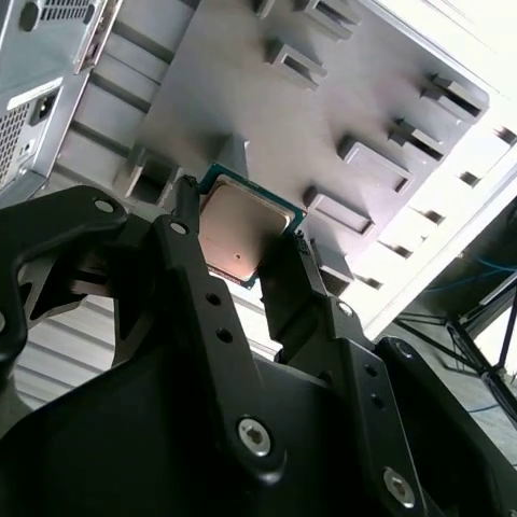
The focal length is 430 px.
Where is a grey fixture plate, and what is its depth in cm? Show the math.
Location: (222, 91)
Edge pixels: (183, 39), (430, 173)
Size in the image = √((430 - 183)² + (173 - 39)²) = 281 px
Actual size ≈ 21.4 cm
Depth = focal length × actual size / size in the image = 430 × 21.4 / 281 = 32.7 cm
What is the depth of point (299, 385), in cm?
8.7
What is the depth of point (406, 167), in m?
0.33
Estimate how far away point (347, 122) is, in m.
0.32
